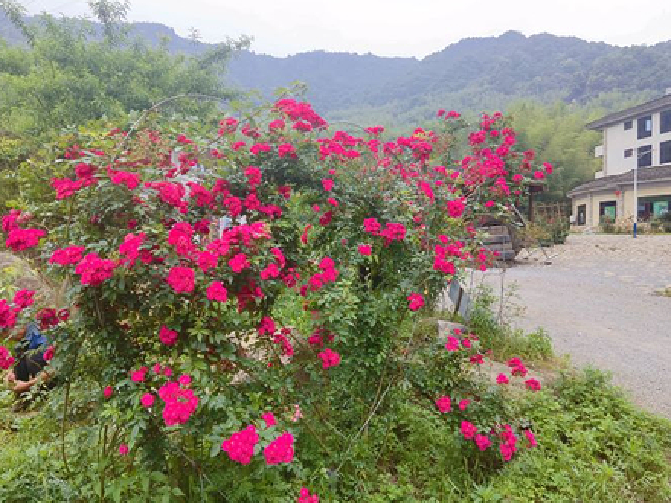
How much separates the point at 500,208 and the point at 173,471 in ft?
9.53

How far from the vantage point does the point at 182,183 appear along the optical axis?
5.96 ft

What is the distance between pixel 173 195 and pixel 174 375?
602 mm

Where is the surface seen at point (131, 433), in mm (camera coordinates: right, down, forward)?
(-610, 545, 1363)

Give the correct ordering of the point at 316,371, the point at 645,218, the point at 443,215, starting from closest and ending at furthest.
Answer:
1. the point at 316,371
2. the point at 443,215
3. the point at 645,218

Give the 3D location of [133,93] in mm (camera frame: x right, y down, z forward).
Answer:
(-4406, -3433, 9922)

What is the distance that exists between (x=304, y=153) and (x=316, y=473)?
1.44 metres

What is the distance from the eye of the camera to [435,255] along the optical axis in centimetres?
224

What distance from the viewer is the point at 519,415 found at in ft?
8.79

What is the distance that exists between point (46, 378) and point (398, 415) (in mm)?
1984

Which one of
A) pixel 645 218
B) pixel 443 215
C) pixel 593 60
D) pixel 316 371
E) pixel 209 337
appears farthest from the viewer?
pixel 593 60

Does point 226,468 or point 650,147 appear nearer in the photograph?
point 226,468

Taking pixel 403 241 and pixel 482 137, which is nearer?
pixel 403 241

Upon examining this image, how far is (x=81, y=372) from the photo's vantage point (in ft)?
5.45

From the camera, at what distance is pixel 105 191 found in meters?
1.54

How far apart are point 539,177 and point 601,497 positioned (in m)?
2.43

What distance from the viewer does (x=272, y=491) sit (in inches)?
68.3

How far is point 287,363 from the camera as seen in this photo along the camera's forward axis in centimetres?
222

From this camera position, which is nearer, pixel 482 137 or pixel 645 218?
pixel 482 137

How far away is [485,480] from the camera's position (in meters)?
2.27

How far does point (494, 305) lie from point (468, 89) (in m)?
51.8

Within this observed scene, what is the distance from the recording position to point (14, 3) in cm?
973

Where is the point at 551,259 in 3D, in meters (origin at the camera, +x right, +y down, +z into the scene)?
(5.26, 0.21, 11.58)
